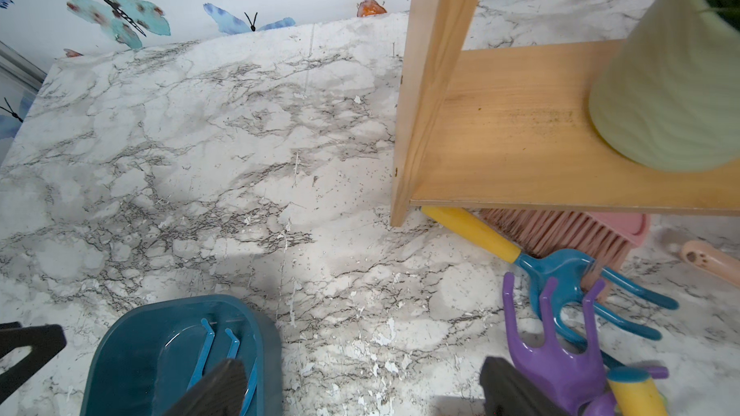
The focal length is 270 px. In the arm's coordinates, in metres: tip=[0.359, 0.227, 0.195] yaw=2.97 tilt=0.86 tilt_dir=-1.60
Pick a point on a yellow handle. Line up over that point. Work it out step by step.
Yellow handle: pixel (632, 384)
Where the gripper would land: (385, 354)
Offset right in the picture ≈ 0.172 m
Offset up in the picture ≈ -0.014 m
Picture right, in the arm's axes = (cos(yaw), sin(yaw)) = (cos(2.97), sin(2.97)) = (-0.985, 0.171)
Picture up, in the arm's axes = (-sin(yaw), cos(yaw)) = (-0.171, -0.985)
Move = offset right × picture right + offset up × picture up = 0.172 × (-0.985, 0.171) + (-0.014) × (-0.171, -0.985) = (-0.167, 0.043) m
Goal = tip + move = (0.359, 0.227) + (-0.167, 0.043) = (0.192, 0.270) m
Distance to move = √((-0.167)² + 0.043²) = 0.172 m
Already lined up (within 0.02 m)? 0.172 ≥ 0.02, so no
